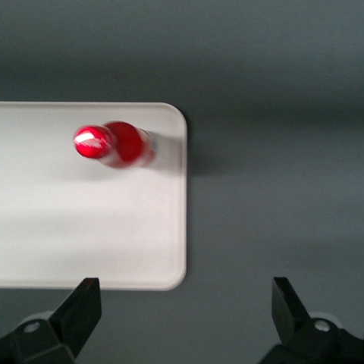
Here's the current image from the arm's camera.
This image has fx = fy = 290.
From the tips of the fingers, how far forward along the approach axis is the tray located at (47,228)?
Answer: about 10.3 inches
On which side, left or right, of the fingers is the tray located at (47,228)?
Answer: left
